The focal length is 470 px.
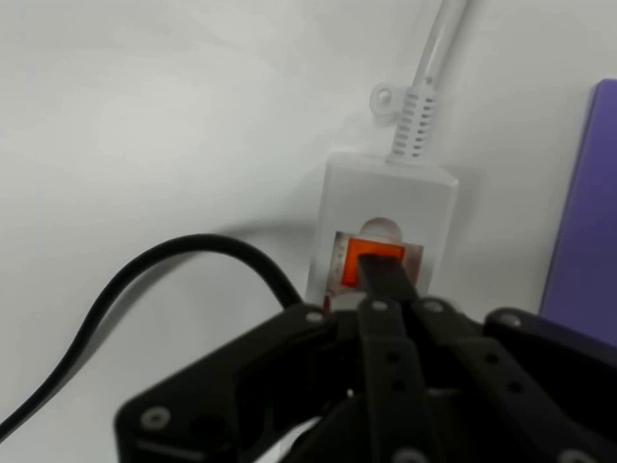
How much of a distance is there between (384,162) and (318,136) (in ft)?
0.120

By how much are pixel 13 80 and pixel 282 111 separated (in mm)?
125

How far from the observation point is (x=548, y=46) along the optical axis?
0.193 meters

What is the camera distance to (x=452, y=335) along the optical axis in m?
0.114

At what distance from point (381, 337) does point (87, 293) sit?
0.182 m

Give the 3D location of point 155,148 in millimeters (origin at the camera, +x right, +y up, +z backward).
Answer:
(-70, 38, -215)

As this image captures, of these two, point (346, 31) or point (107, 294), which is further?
point (107, 294)

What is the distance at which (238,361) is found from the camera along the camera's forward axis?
0.102 m

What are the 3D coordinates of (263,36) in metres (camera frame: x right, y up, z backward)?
(-0.019, 0.083, -0.200)

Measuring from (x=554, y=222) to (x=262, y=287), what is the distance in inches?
5.28

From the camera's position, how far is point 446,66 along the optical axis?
0.649ft

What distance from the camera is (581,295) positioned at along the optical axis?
0.702 ft

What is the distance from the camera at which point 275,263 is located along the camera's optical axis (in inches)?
8.78

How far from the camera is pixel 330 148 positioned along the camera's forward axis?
0.685ft

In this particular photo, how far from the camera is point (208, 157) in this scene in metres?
0.214

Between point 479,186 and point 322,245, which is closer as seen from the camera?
point 322,245

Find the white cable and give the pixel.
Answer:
[435, 55]
